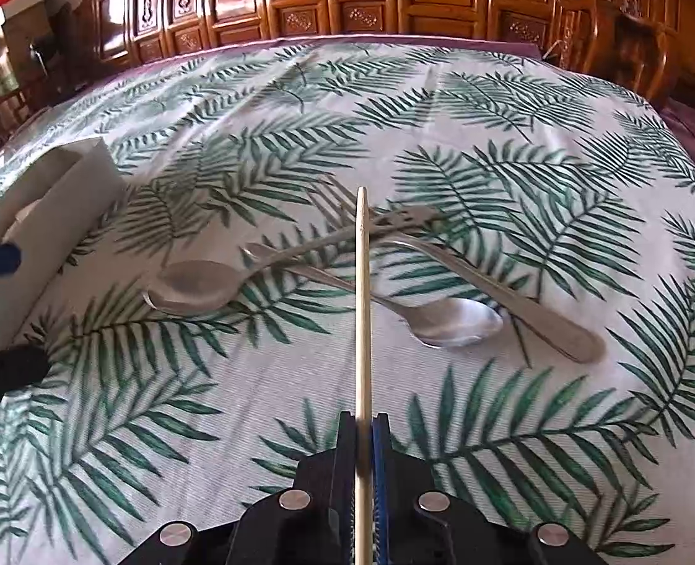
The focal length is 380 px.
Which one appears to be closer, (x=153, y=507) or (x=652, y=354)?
(x=153, y=507)

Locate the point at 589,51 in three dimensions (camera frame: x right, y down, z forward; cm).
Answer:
(38.7, -40.2, 45.2)

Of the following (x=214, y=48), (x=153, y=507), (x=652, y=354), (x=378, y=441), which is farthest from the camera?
(x=214, y=48)

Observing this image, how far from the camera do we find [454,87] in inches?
14.15

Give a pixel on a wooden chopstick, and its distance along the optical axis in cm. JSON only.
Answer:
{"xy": [361, 317], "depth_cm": 14.6}

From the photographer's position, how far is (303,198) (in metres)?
0.242

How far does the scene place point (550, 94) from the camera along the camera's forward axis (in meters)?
0.355

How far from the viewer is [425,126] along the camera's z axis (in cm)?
29.7

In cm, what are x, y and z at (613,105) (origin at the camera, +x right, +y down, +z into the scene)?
(31.9, -23.3, 35.0)

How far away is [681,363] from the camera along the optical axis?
0.138 metres

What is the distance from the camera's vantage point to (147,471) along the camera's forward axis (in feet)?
0.441

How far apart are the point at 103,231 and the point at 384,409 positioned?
9.85 inches

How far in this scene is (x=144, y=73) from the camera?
2.089ft

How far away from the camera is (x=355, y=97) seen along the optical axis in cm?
35.1

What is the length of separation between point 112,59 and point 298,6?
974 millimetres

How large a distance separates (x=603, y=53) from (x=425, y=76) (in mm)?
345

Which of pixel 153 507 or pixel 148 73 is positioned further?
pixel 148 73

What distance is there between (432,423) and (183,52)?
1622 millimetres
